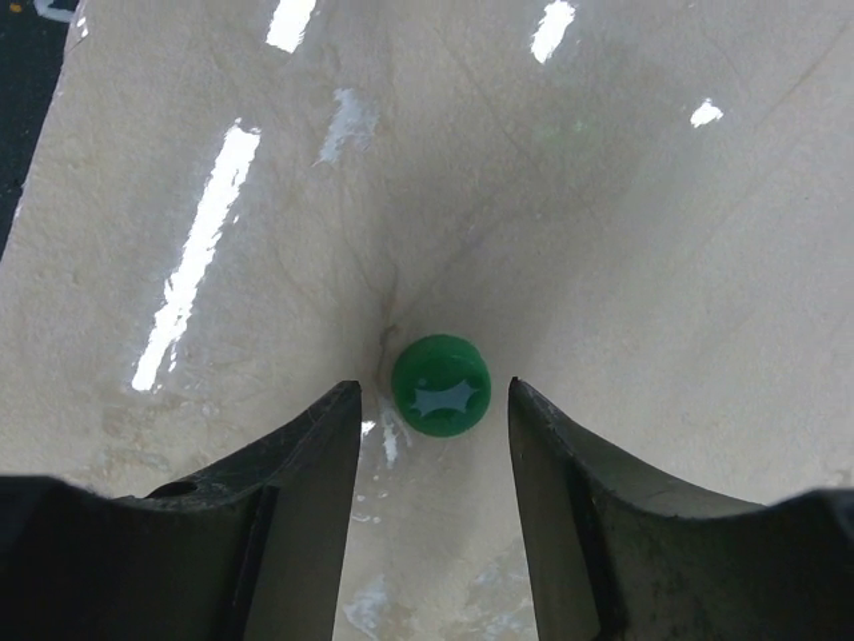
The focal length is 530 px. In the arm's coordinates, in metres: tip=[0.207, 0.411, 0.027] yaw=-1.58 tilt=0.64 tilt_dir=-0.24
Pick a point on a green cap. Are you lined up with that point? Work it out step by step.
Green cap: at (441, 385)
Going straight down, the gripper lands at: (430, 386)
Offset right in the image ~ 0.003 m
Offset up in the image ~ 0.000 m
Image right, in the arm's axes = (cos(yaw), sin(yaw)) = (cos(-1.58), sin(-1.58)) = (-0.009, -1.000)
Image up, in the arm's axes = (-sin(yaw), cos(yaw)) = (1.000, -0.009)
Move = offset right * image right + offset up * image up = 0.003 * (-0.009, -1.000) + 0.000 * (1.000, -0.009) = (0.000, -0.003) m
New position = tip + move = (0.207, 0.411) + (0.000, -0.003) = (0.207, 0.408) m
Length of the move = sqrt(0.000**2 + (-0.003)**2) = 0.003 m
Lined up (within 0.02 m)? 0.003 < 0.02, so yes
